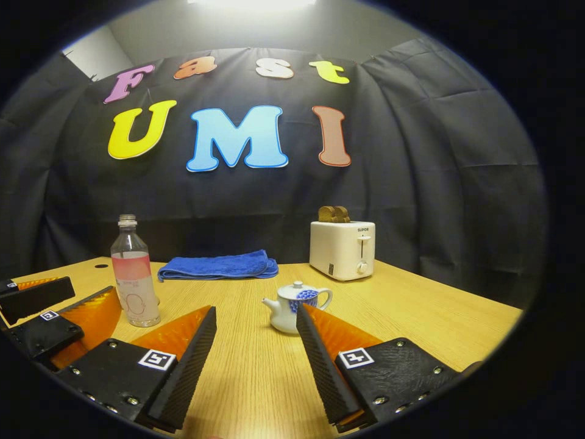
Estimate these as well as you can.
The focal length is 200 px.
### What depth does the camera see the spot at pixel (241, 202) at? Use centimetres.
About 63.2 cm.

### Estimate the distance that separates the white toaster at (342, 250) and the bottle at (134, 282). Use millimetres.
Around 445 mm.

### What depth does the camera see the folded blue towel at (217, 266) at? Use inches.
It's 20.3 in away.

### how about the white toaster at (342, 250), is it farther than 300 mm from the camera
Yes

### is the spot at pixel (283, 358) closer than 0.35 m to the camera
Yes

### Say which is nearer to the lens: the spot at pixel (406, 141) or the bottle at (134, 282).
The bottle at (134, 282) is in front.

